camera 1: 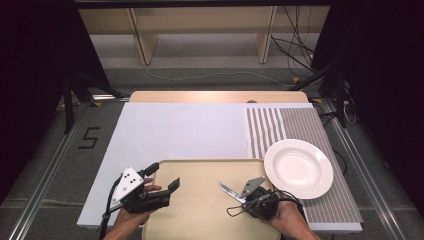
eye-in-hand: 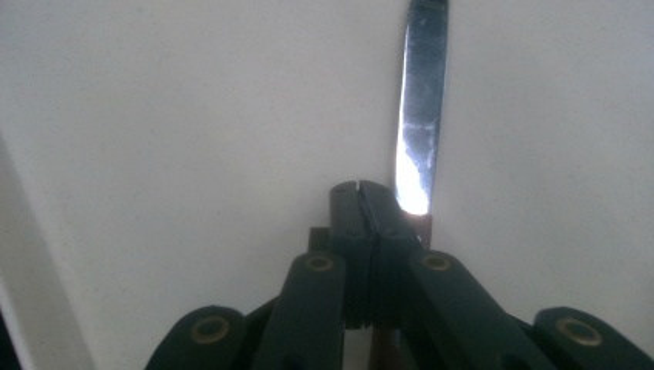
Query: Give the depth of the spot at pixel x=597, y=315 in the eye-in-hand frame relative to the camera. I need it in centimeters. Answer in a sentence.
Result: The spot at pixel x=597, y=315 in the eye-in-hand frame has a depth from the camera of 11.2 centimeters.
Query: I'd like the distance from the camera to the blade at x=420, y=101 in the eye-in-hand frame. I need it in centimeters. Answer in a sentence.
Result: The estimated depth of the blade at x=420, y=101 in the eye-in-hand frame from the camera is 12.4 centimeters.
